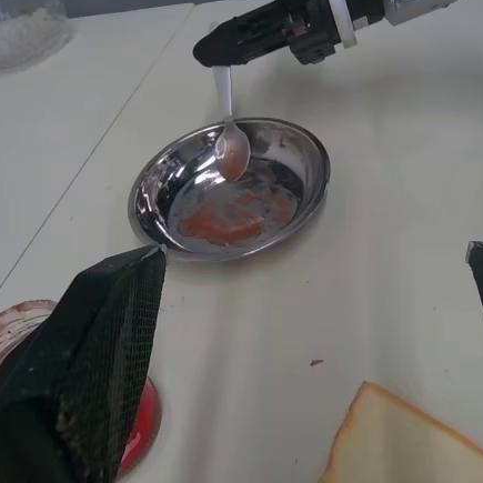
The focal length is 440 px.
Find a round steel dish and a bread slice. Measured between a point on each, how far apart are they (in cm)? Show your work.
Round steel dish: pixel (288, 169), depth ≈ 32.3 cm
Bread slice: pixel (386, 441), depth ≈ 18.5 cm
Offset across the image ≈ 13.7 cm
Depth offset = 32.3 − 18.5 = 13.8 cm
Straight-line distance = √(offset across the image² + depth offset²) = √(13.7² + 13.8²) = 19.4 cm
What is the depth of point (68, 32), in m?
0.636
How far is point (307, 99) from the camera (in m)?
0.391
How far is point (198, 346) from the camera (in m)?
0.244
